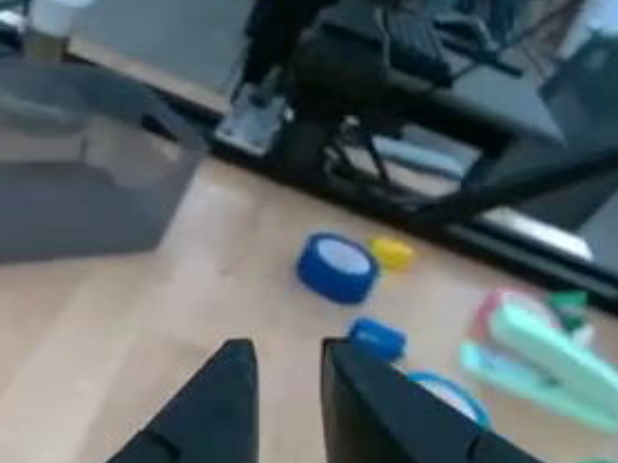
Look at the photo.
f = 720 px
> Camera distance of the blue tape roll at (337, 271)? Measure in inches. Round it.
Approximately 21 inches.
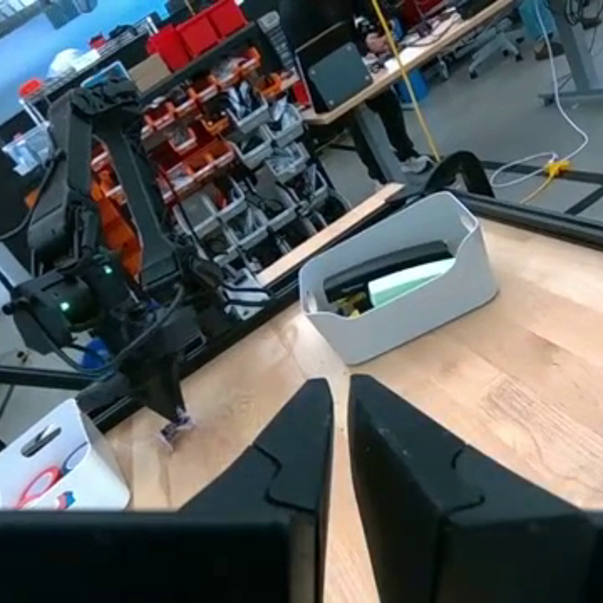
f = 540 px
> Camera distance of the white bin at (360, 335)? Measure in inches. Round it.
Approximately 22 inches.
